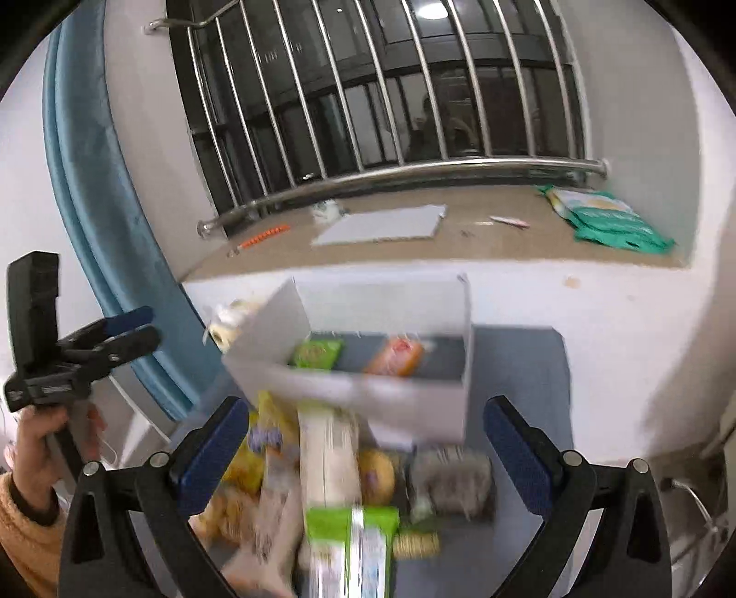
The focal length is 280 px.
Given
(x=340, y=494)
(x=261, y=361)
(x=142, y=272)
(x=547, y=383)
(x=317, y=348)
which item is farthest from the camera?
(x=142, y=272)

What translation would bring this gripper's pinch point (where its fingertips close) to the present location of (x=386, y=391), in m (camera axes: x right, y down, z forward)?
(0.019, 0.028, 0.112)

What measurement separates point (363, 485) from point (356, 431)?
6.3 centimetres

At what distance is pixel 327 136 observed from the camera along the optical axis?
0.765 meters

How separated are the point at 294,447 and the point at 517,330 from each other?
0.367 meters

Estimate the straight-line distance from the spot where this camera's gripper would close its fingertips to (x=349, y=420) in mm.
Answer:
143

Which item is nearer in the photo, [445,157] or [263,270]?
[263,270]

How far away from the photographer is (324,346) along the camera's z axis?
0.467m

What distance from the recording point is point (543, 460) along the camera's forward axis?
0.202 feet

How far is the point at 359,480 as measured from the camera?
0.749 feet

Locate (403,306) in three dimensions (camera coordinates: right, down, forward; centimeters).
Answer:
(6.1, -1.7, 42.3)

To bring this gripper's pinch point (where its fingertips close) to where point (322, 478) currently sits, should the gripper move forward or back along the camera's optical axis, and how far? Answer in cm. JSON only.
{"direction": "forward", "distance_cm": 8.5}

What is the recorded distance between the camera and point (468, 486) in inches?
8.11

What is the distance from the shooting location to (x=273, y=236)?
746mm

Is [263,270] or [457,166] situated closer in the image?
[263,270]

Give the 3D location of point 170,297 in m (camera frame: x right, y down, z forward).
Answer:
(-0.503, -0.051, 0.620)

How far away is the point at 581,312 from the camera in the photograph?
35.7 cm

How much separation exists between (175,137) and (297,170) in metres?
0.446

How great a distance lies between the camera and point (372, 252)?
1.558ft

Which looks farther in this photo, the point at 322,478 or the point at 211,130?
the point at 211,130

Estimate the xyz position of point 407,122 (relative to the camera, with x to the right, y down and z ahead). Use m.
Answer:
(0.132, -0.570, 0.678)

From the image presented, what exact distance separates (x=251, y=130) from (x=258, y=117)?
5.5cm

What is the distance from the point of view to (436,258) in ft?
1.332

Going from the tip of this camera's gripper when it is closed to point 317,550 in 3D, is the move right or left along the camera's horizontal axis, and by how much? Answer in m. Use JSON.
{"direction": "left", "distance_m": 0.038}

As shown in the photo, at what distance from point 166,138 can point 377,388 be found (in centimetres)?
92.8

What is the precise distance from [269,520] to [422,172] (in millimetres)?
817

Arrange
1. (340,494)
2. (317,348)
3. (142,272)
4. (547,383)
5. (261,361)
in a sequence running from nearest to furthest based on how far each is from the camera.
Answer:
1. (340,494)
2. (547,383)
3. (261,361)
4. (317,348)
5. (142,272)
